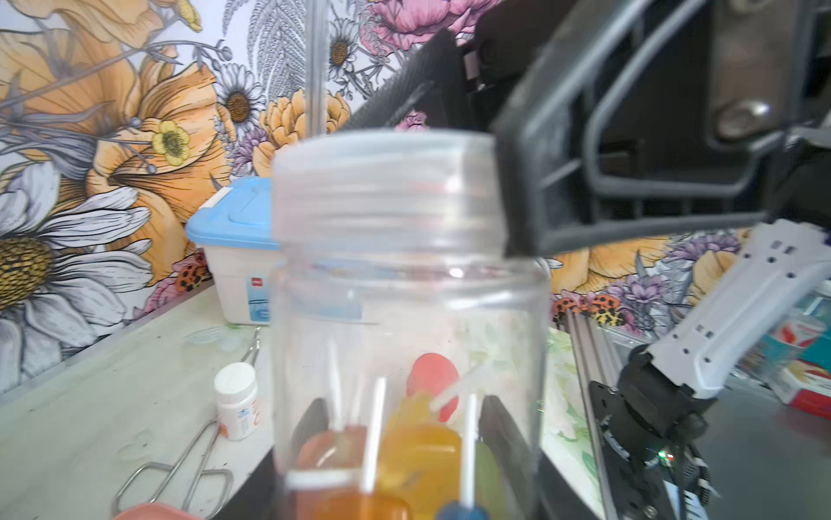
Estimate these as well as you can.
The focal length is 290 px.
Can you tell how far the small white bottle at (235, 381) is from the camera? Use cm. -> 33.9 centimetres
What is the longest dimension of the small white bottle at (235, 381)? Use cm. -> 9.1 centimetres
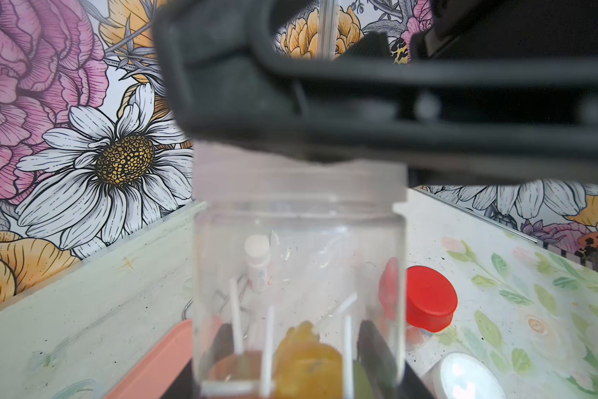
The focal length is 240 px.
Can you tell how far the lid at (432, 296) is from the camera? Use cm. -> 29.0 centimetres
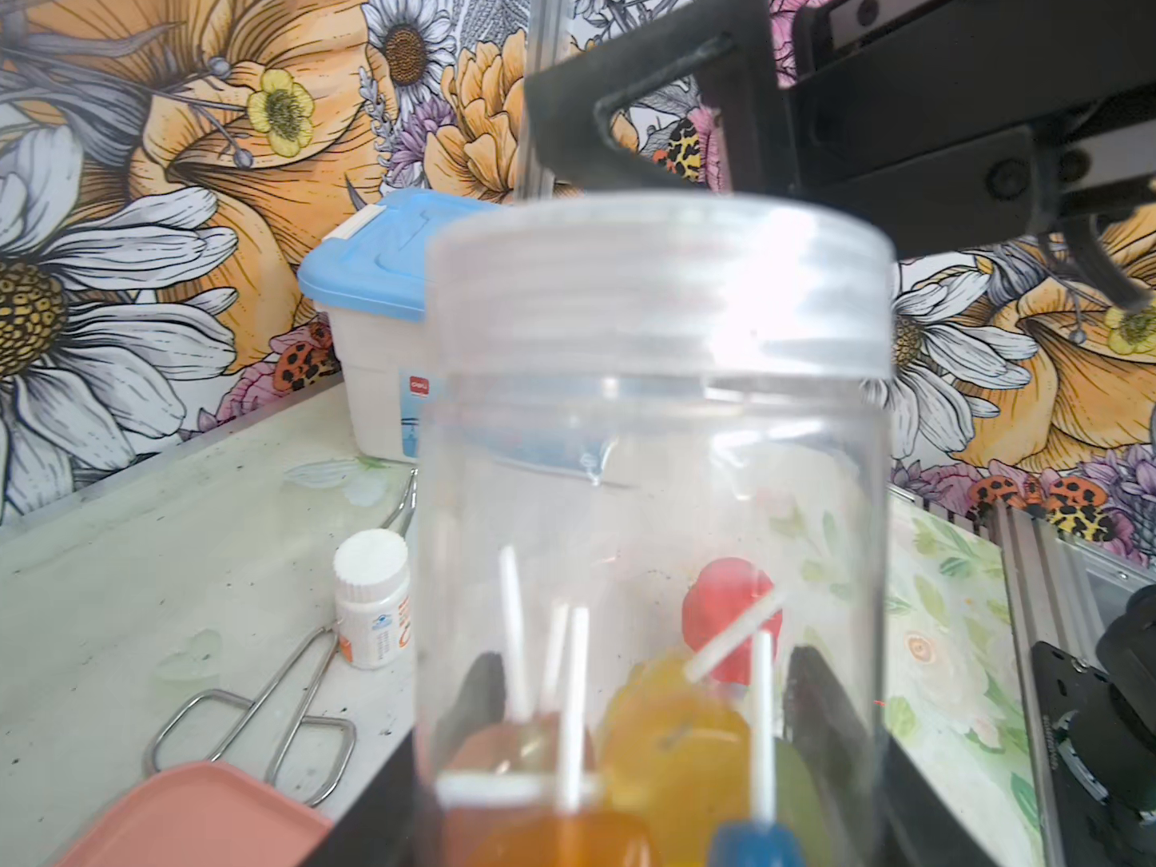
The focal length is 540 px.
Can you tell how far the lid at (360, 272) is from the camera? Use cm. -> 42.1 centimetres
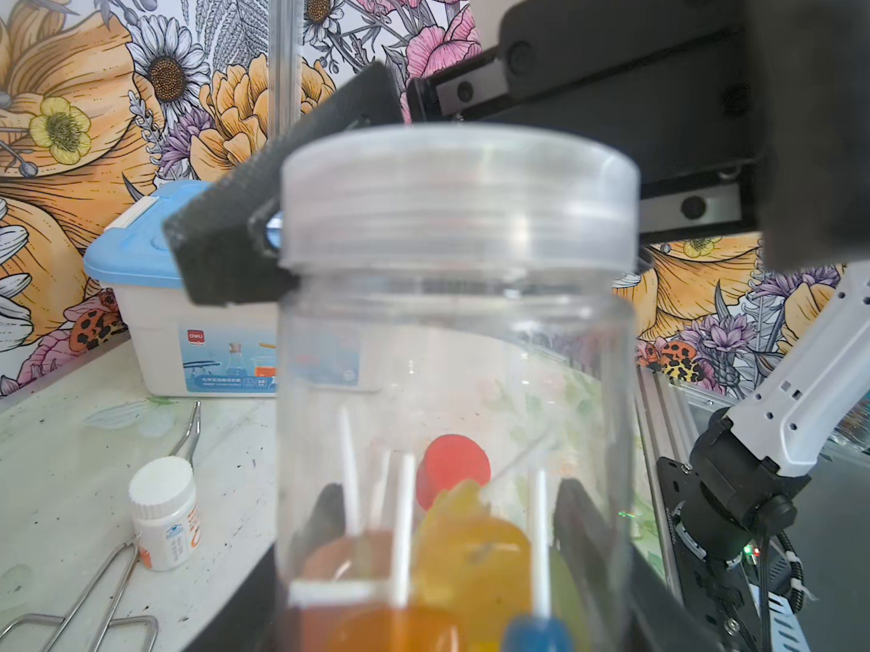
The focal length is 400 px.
Can you tell how far the blue-lidded box at (208, 350) is from the camera? Use cm. -> 45.7 centimetres
